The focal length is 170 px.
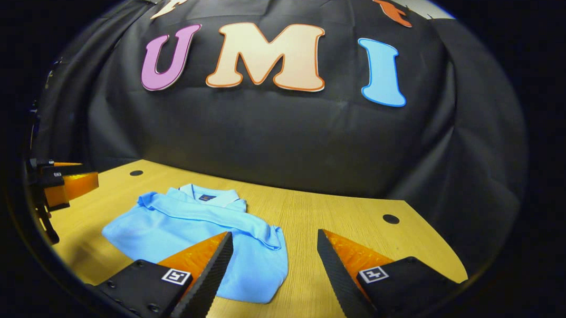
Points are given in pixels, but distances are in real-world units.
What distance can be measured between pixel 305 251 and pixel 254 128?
37.8 centimetres

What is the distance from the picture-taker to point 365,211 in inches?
16.30

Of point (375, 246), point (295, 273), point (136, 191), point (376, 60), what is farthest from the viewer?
point (376, 60)

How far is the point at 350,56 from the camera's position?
399 mm

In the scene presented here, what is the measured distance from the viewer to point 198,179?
19.51 inches

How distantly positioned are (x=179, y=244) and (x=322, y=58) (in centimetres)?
61.6

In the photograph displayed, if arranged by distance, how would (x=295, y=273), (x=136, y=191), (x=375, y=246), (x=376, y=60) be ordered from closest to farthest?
1. (x=295, y=273)
2. (x=375, y=246)
3. (x=136, y=191)
4. (x=376, y=60)

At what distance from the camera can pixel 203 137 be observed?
494mm

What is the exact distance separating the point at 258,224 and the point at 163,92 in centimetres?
56.8

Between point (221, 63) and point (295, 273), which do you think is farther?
point (221, 63)

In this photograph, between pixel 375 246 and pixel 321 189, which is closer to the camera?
pixel 375 246

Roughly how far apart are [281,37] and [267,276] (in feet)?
2.162

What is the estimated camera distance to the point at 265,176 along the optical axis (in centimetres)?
52.0

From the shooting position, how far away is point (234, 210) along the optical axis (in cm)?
33.6

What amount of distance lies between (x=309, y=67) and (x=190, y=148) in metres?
0.478

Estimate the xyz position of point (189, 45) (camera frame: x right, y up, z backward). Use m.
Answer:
(-0.311, 0.440, -0.375)

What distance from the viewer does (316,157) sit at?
481 millimetres

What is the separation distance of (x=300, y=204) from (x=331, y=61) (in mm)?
475

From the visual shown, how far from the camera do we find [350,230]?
0.331 m

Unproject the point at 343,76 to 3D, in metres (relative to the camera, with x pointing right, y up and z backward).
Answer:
(0.177, 0.270, -0.414)

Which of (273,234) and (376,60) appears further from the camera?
(376,60)

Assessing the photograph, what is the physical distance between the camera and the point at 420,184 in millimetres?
489

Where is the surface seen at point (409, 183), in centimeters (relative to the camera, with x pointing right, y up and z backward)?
(46.8, -10.1, -49.2)
